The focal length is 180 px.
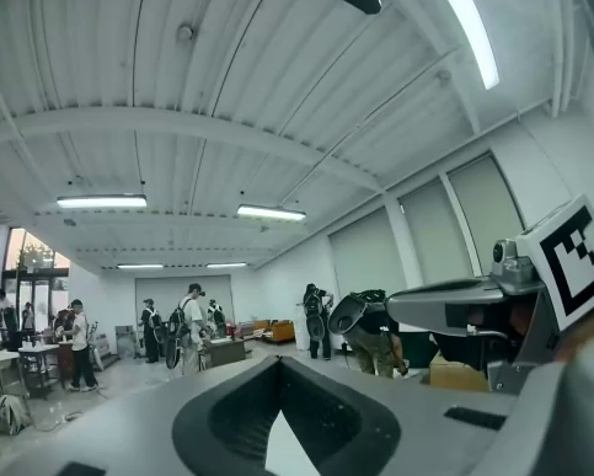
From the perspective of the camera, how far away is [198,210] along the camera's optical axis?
10.123ft

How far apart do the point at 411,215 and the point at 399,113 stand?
5.681 ft

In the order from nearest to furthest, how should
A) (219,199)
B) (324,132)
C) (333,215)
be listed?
(324,132) < (219,199) < (333,215)

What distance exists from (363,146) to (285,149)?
1.13 metres

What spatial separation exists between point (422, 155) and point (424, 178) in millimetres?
389

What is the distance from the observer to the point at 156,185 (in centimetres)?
218.8

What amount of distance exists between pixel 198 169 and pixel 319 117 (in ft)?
5.11

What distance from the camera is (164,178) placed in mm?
2133

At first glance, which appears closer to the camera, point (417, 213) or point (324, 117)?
point (324, 117)

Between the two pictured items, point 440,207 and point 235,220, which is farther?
point 235,220

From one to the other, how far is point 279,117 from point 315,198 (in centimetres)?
190.4

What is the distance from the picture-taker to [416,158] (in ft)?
8.99

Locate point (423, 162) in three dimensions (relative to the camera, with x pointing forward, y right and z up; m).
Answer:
(2.646, 1.986, 1.222)

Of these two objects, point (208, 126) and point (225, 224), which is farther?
point (225, 224)

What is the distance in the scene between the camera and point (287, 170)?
2677 mm

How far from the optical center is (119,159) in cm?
156.9

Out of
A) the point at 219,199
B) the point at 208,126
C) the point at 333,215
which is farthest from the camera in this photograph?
the point at 333,215

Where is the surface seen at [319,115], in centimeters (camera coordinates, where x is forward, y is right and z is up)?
(188.7, 25.5, 133.3)

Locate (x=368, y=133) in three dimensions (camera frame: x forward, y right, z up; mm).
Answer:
(2229, 911, 1341)

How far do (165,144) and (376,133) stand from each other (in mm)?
2501

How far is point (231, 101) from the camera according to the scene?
1.52m

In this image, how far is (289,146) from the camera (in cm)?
212.4

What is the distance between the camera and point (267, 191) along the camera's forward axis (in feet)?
10.03
